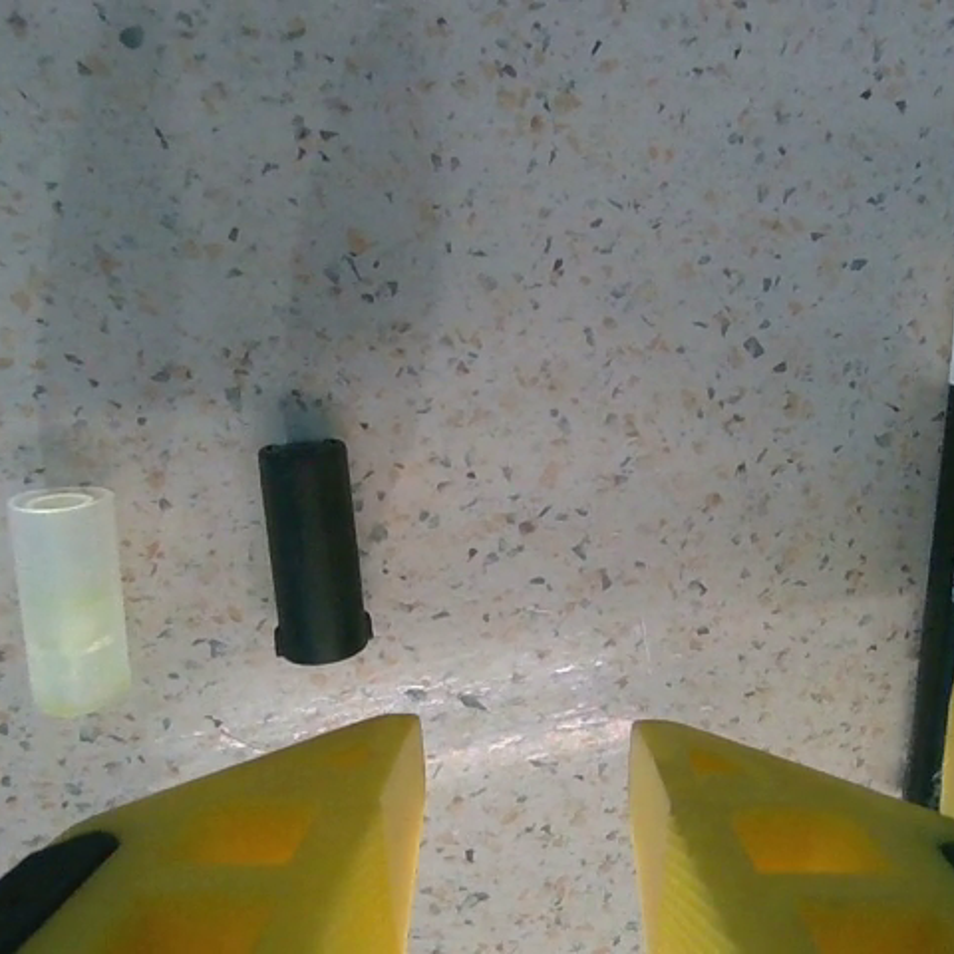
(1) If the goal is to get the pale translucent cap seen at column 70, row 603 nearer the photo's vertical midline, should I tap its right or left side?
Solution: Left.
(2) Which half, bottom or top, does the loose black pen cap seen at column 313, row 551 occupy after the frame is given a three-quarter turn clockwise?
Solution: Bottom.
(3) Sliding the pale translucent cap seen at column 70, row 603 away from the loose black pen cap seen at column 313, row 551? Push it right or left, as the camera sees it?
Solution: Left.
